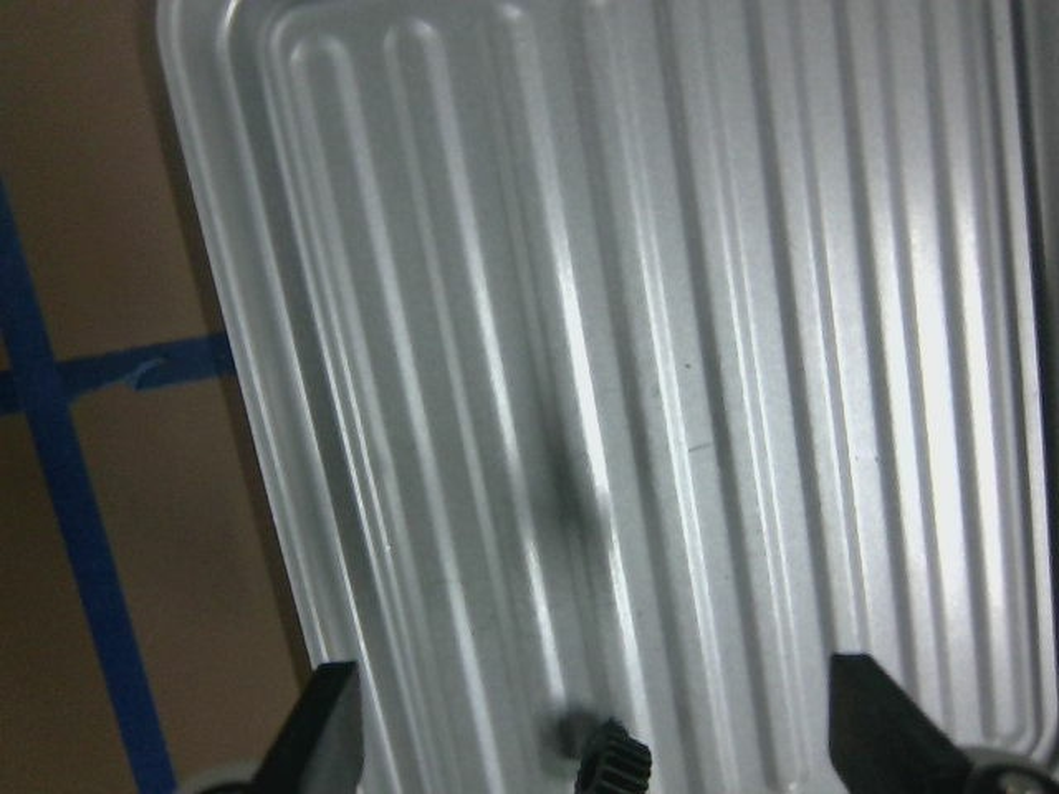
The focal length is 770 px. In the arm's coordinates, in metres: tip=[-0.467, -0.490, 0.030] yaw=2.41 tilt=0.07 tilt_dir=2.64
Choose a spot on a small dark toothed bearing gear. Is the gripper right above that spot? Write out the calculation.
Small dark toothed bearing gear: at (616, 761)
Spot straight below the gripper: (571, 615)
Gap right in the image ≈ 0.010 m
Gap up in the image ≈ -0.037 m
Image right, in the arm's axes = (cos(yaw), sin(yaw)) = (cos(2.41), sin(2.41)) = (-0.744, 0.668)
Image up, in the arm's axes = (-sin(yaw), cos(yaw)) = (-0.668, -0.744)
Move = gap right × image right + gap up × image up = 0.010 × (-0.744, 0.668) + (-0.037) × (-0.668, -0.744) = (0.017, 0.034) m
Goal = tip + move = (-0.467, -0.490) + (0.017, 0.034) = (-0.450, -0.456) m
Distance to move = √(0.017² + 0.034²) = 0.038 m
Lined up (within 0.02 m)? 0.038 ≥ 0.02, so no
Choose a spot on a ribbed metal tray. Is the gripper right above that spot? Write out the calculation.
Ribbed metal tray: at (626, 301)
Spot straight below the gripper: (571, 615)
Gap right in the image ≈ 0.013 m
Gap up in the image ≈ 0.078 m
Image right, in the arm's axes = (cos(yaw), sin(yaw)) = (cos(2.41), sin(2.41)) = (-0.744, 0.668)
Image up, in the arm's axes = (-sin(yaw), cos(yaw)) = (-0.668, -0.744)
Move = gap right × image right + gap up × image up = 0.013 × (-0.744, 0.668) + 0.078 × (-0.668, -0.744) = (-0.062, -0.049) m
Goal = tip + move = (-0.467, -0.490) + (-0.062, -0.049) = (-0.529, -0.539) m
Distance to move = √((-0.062)² + (-0.049)²) = 0.079 m
Lined up (within 0.02 m)? 0.079 ≥ 0.02, so no
